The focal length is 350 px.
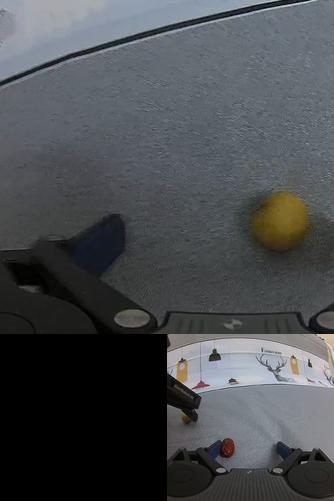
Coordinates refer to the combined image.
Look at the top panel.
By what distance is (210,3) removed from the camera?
0.21 meters

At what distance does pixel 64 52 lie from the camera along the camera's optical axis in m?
0.22

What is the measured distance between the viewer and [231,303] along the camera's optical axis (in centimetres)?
15.0

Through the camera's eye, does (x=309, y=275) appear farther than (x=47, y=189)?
No

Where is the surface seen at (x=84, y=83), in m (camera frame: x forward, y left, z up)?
(0.208, 0.053, 0.051)

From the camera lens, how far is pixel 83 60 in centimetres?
21.5

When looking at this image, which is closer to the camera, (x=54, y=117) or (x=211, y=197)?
(x=211, y=197)

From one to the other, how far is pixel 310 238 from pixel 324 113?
7.1 cm

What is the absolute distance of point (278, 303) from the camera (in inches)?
5.76

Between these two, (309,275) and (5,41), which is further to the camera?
(5,41)

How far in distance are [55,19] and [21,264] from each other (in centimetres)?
20.3

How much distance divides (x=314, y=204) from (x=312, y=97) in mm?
63

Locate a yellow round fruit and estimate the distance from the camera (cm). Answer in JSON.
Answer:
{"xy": [280, 220], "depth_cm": 14.4}

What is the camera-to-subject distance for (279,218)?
144mm

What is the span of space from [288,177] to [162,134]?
2.79 inches

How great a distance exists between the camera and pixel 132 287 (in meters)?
0.16

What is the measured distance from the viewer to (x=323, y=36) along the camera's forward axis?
19.1 cm

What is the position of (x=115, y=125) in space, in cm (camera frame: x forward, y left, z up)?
(19.4, 2.9, 2.3)
